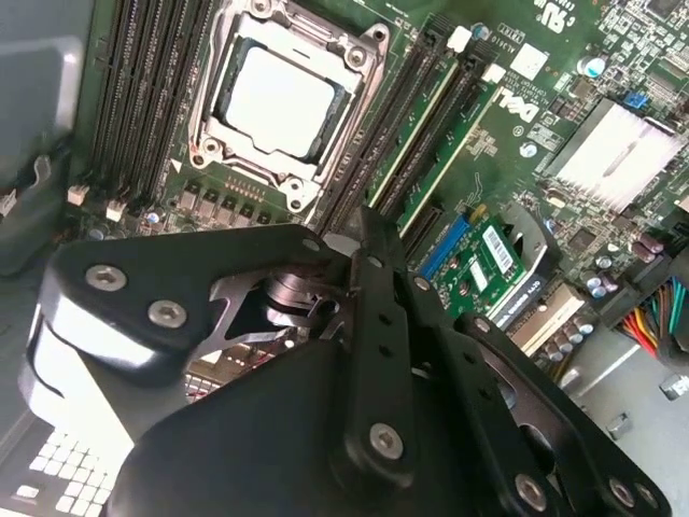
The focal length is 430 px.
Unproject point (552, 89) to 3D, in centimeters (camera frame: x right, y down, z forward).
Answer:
(10.0, -7.9, 20.1)

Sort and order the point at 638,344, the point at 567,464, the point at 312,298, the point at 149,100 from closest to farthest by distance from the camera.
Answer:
1. the point at 567,464
2. the point at 312,298
3. the point at 149,100
4. the point at 638,344

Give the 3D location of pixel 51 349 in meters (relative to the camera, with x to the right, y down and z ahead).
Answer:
(-0.051, 0.016, 0.073)

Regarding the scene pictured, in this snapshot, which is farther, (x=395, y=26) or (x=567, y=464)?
(x=395, y=26)

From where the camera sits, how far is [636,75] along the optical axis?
19.6 centimetres

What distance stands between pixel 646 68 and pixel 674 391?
0.162 m

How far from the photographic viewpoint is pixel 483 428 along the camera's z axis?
0.076 m

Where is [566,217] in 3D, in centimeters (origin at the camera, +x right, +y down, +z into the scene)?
(12.5, -2.1, 23.6)

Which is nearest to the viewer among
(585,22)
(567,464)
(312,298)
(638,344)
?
(567,464)

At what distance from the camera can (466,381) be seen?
87mm

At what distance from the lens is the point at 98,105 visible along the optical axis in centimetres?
20.9

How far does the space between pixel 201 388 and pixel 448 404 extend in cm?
21.0

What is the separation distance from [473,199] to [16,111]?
21.8 centimetres

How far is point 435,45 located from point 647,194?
14.3cm

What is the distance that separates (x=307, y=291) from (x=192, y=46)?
146 mm

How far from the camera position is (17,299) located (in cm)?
21.4

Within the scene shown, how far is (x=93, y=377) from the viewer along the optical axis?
0.226 ft

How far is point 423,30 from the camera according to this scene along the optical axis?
185mm

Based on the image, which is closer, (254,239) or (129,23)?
(254,239)

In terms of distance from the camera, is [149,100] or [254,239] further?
[149,100]

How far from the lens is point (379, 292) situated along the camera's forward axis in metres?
0.108

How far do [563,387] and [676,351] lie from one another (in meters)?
0.084

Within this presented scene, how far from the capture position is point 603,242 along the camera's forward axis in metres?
0.243
